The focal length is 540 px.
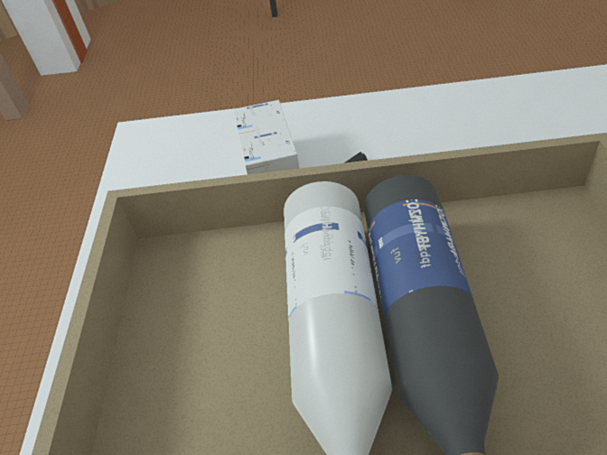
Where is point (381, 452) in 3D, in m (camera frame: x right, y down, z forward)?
(0.069, 0.200, 0.478)

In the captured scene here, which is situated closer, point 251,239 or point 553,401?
point 553,401

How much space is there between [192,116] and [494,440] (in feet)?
2.135

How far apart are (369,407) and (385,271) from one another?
0.462 ft

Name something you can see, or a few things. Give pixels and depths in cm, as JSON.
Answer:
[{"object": "box", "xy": [265, 138], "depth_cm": 69.9}]

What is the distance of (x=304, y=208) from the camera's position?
0.582m

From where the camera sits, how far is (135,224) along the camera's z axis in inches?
26.83

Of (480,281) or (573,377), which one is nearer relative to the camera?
(573,377)

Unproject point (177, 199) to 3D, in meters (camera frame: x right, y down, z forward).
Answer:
(-0.149, -0.033, 0.656)

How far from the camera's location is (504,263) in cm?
60.5

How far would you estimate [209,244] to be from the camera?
0.679 meters

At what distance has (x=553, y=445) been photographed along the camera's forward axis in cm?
46.3

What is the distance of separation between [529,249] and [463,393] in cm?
25.3

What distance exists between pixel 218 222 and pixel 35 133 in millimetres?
2150

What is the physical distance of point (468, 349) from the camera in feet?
1.453

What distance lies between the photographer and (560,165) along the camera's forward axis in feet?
2.123

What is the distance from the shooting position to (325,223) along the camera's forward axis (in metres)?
0.558

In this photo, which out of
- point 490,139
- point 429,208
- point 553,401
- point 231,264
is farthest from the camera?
point 490,139
